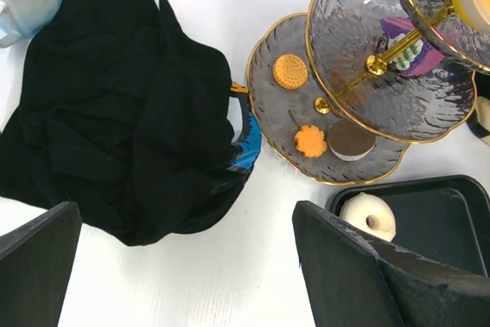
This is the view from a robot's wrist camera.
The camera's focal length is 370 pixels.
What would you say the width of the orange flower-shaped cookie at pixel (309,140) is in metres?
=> 0.039 metres
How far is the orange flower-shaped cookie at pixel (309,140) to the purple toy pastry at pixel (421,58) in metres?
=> 0.149 metres
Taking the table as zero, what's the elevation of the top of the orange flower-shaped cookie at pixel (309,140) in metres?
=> 0.018 metres
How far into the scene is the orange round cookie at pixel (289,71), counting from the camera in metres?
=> 0.496 metres
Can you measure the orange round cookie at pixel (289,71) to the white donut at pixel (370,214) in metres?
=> 0.208 metres
